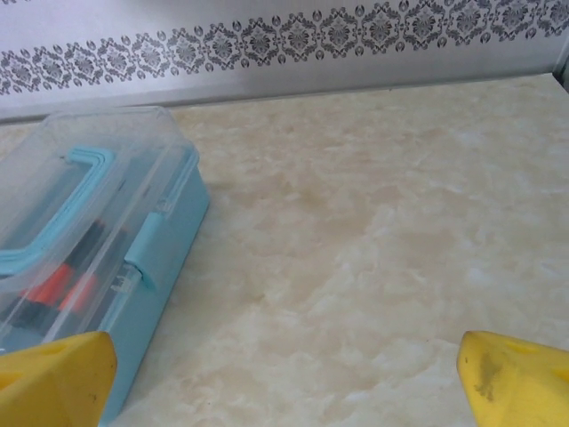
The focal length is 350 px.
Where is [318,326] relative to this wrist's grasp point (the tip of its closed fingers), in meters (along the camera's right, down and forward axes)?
(0.028, 0.058, 0.204)

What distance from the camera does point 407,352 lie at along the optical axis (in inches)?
10.74

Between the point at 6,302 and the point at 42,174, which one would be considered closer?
the point at 6,302

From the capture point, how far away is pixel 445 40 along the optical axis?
507mm

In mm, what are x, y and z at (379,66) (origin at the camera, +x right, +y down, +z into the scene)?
(147, -235, 542)

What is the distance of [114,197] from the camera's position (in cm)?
27.6

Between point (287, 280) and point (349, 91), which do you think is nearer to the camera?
point (287, 280)

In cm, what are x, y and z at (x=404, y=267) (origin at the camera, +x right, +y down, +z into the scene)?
(11.0, 4.6, 32.3)

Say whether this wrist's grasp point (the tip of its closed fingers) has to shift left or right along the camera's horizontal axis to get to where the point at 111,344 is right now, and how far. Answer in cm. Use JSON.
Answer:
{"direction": "left", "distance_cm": 4.7}

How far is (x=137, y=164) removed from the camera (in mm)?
302

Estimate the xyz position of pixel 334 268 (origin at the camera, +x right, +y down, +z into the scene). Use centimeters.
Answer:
(4.8, 4.8, 33.3)

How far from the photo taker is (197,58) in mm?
552

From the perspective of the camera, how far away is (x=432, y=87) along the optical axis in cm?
51.0

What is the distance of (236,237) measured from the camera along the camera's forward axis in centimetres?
37.5

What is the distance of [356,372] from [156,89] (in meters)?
0.54

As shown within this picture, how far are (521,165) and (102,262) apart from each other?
0.43 meters

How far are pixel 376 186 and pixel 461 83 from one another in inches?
9.82

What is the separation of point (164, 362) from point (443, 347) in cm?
22.9

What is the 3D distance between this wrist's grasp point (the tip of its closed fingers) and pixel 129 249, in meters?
0.21

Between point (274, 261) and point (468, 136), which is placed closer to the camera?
point (274, 261)

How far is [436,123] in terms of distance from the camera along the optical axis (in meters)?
0.45

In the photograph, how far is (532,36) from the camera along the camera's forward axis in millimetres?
494

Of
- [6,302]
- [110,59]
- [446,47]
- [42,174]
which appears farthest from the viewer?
[110,59]

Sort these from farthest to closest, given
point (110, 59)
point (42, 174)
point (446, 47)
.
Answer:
point (110, 59) → point (446, 47) → point (42, 174)

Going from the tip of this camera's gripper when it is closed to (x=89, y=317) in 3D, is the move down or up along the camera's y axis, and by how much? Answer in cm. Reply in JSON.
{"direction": "down", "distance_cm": 3.4}

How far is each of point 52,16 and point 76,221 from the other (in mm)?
455

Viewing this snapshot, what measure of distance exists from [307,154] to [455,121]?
19.8 cm
